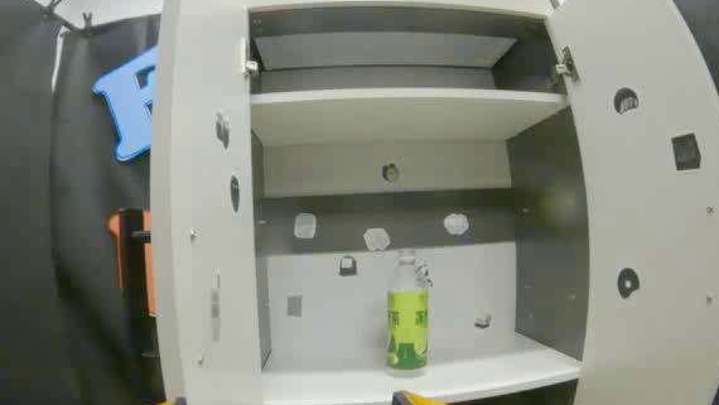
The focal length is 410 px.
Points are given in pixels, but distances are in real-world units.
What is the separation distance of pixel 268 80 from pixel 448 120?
363 millimetres

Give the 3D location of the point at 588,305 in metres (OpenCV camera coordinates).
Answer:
(0.342, 0.162, 0.499)

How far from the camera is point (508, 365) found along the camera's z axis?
0.552 metres

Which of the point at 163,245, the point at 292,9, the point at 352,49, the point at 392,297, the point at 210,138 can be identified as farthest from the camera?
the point at 352,49

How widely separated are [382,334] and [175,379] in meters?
0.608

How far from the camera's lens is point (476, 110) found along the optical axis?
583 mm

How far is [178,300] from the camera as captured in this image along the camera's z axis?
0.652 feet

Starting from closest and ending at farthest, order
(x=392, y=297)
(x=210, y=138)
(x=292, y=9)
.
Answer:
1. (x=210, y=138)
2. (x=292, y=9)
3. (x=392, y=297)

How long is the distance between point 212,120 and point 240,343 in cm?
23.2

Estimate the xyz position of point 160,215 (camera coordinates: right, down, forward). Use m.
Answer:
(-0.109, 0.007, 0.201)

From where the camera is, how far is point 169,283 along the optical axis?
0.196 meters

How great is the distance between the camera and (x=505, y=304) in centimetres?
77.2

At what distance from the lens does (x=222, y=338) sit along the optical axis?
0.282 metres

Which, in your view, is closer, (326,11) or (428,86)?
(326,11)

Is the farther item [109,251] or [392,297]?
[109,251]

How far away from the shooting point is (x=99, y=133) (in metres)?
0.884

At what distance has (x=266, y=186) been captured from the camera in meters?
0.738

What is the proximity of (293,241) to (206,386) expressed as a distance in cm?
51.4

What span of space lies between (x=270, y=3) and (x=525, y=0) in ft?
1.338

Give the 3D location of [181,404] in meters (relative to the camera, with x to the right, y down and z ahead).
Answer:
(-0.067, 0.091, 0.127)

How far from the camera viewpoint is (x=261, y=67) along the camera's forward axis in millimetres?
719

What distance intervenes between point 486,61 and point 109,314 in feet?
3.646

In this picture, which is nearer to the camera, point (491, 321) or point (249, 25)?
point (249, 25)
